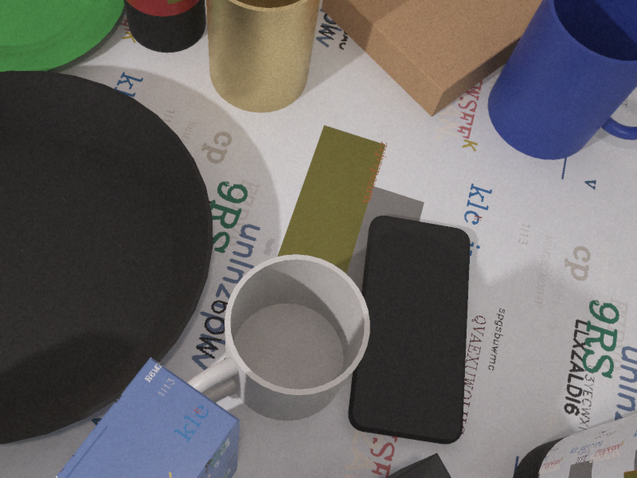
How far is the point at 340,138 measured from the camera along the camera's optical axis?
509mm

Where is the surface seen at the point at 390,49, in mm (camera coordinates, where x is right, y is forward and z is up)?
(55, 516, 144)

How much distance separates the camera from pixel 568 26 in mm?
506

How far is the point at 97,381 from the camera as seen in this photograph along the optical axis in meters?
0.411

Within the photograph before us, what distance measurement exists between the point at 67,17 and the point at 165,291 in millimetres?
238

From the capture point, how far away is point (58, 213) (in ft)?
1.490

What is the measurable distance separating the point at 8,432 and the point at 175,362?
0.102m

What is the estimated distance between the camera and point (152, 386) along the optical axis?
0.790 ft

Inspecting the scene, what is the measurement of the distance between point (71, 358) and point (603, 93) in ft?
1.247

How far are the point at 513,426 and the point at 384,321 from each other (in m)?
0.106

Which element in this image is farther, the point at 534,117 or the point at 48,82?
the point at 534,117

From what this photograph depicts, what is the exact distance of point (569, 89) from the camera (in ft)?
1.474

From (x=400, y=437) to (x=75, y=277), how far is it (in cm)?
23.1

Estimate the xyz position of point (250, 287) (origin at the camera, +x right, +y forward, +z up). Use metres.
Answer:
(-0.039, 0.387, -0.028)

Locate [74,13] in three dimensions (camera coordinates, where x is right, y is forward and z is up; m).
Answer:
(-0.188, 0.522, 0.173)

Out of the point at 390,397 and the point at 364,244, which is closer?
the point at 390,397

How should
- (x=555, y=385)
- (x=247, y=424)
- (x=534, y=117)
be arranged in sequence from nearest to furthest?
1. (x=247, y=424)
2. (x=555, y=385)
3. (x=534, y=117)

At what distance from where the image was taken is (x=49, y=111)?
464 millimetres

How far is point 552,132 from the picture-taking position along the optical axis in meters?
0.491

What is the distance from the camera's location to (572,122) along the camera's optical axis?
476 millimetres

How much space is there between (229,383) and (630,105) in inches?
15.52

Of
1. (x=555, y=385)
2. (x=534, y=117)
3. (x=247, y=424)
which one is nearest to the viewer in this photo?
(x=247, y=424)
